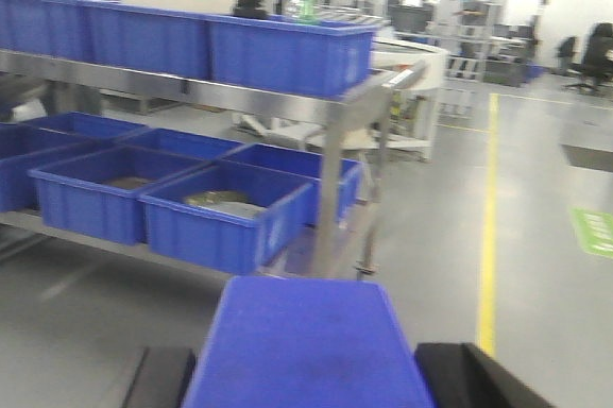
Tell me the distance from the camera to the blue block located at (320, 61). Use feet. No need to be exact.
4 ft
